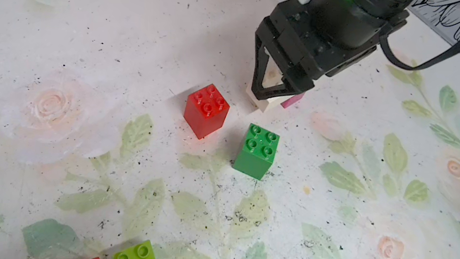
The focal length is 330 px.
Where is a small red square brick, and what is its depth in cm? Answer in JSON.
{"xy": [208, 107], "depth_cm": 32.3}
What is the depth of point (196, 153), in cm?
33.6
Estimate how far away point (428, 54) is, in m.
0.499
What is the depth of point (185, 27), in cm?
43.0
